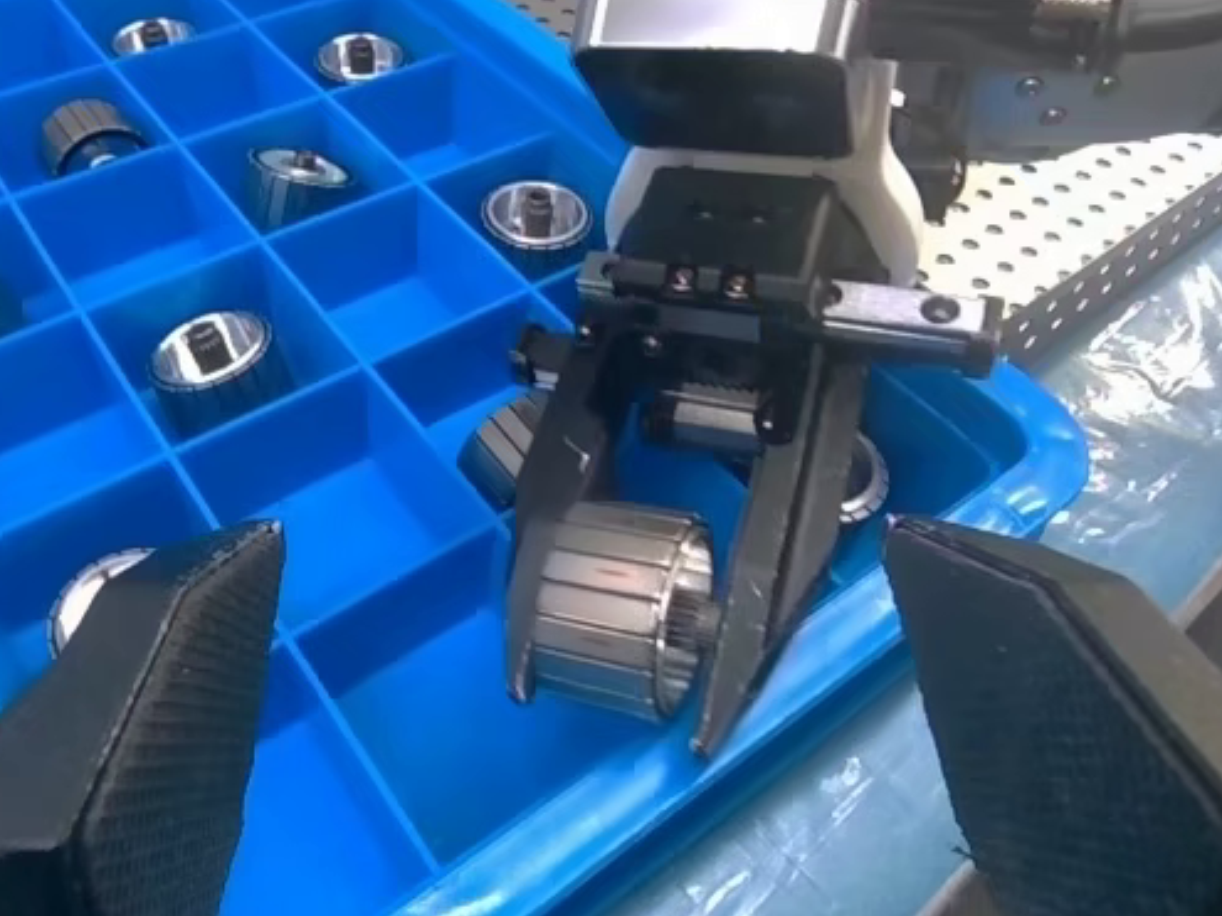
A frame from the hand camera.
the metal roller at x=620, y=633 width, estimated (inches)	1.2
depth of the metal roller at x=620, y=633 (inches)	6.2
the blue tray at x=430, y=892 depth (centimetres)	15.3
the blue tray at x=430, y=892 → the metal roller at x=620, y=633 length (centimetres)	5.1
